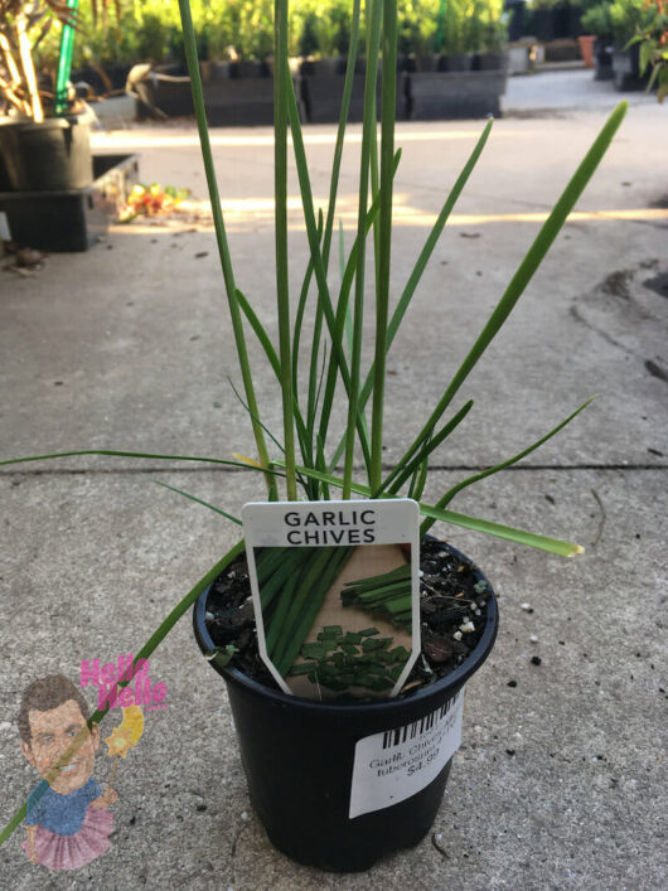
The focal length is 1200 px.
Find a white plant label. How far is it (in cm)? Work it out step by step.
Position in the image: (335, 592)
Edges: (318, 502), (356, 696)
Apparent size = √((356 - 318)² + (696 - 502)²) = 198 px
Real size ≈ 6.2 cm
Depth = focal length × real size / apparent size = 1200 × 6.2 / 198 = 37.6 cm
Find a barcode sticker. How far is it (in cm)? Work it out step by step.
Position in the image: (405, 758)
Edges: (348, 814), (463, 710)
Apparent size = √((463 - 348)² + (814 - 710)²) = 155 px
Real size ≈ 5.1 cm
Depth = focal length × real size / apparent size = 1200 × 5.1 / 155 = 39.5 cm
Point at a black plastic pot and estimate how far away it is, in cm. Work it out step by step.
Position in the image: (327, 760)
Edges: (248, 788), (485, 657)
Apparent size = √((485 - 248)² + (788 - 657)²) = 271 px
Real size ≈ 9.0 cm
Depth = focal length × real size / apparent size = 1200 × 9.0 / 271 = 39.9 cm
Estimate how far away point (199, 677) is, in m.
0.505
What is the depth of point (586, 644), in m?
0.521
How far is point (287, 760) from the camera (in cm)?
39.7
